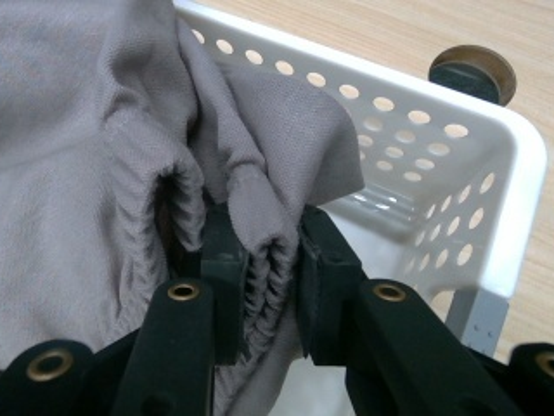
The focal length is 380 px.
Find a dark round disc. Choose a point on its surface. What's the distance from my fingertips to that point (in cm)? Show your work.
Where the fingertips would meet: pixel (259, 229), depth ≈ 11.2 cm
Dark round disc: pixel (471, 73), depth ≈ 23.5 cm
Forward = object depth - fingertip depth = 23.5 - 11.2 = 12.3 cm
Right of the fingertips ≈ 14.3 cm
Down from the fingertips ≈ -9.1 cm
Total distance = √(forward² + right² + down²) = √(12.3² + 14.3² + (-9.1)²) = 20.9 cm
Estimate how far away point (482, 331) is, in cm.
11.8
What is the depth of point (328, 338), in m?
0.08
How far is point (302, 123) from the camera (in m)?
0.09
